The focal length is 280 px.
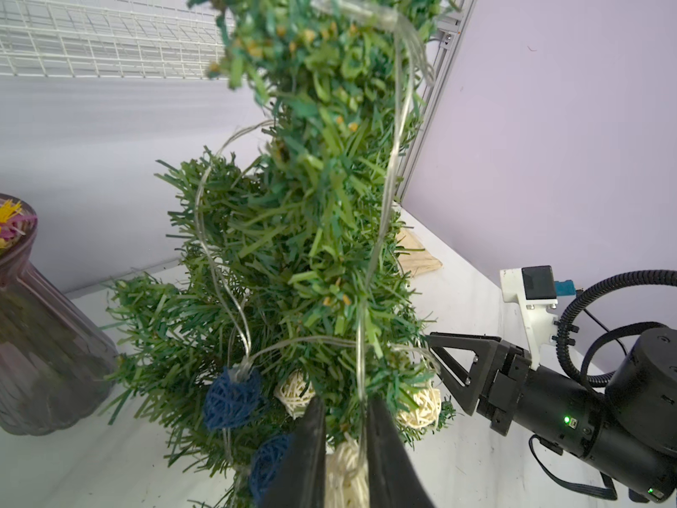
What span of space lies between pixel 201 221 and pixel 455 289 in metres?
0.547

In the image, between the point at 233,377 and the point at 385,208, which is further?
the point at 233,377

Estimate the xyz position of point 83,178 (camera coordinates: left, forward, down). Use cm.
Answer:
(31.9, 37.2, -9.0)

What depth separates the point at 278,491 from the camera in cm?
5.6

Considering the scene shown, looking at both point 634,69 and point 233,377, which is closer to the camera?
point 233,377

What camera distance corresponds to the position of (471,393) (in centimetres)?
26.0

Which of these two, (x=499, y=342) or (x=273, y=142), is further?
(x=499, y=342)

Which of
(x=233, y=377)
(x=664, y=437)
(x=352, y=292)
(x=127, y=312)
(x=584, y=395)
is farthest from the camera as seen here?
(x=584, y=395)

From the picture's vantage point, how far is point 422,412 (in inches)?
6.54

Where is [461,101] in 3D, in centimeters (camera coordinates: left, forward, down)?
(-27.9, 62.4, -32.2)

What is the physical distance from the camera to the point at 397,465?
6.6 cm

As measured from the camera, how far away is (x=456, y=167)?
68.1 cm

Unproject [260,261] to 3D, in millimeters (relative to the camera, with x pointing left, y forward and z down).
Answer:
(36, 135, 3)

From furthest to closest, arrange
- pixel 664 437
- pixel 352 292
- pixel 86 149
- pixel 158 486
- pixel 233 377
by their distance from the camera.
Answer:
pixel 86 149 > pixel 158 486 > pixel 664 437 > pixel 233 377 > pixel 352 292

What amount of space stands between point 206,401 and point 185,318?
53mm

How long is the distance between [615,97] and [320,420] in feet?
2.105

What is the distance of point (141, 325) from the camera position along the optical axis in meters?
0.164

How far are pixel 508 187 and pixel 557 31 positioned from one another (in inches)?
10.26

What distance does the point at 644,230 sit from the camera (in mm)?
455

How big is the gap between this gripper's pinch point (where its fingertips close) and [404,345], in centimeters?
3.6

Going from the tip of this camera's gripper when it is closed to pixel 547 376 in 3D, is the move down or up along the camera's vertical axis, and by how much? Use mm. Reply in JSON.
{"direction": "down", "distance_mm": 55}

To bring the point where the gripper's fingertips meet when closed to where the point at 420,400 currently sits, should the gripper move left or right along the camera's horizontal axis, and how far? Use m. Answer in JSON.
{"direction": "right", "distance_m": 0.045}

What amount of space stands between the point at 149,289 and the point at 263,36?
0.155 m

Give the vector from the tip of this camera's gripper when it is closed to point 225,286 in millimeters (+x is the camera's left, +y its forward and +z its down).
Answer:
(66, 63, -33)

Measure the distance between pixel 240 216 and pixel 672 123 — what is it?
0.627m

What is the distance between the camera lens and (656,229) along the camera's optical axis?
0.443 meters

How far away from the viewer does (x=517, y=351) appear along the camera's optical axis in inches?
10.61
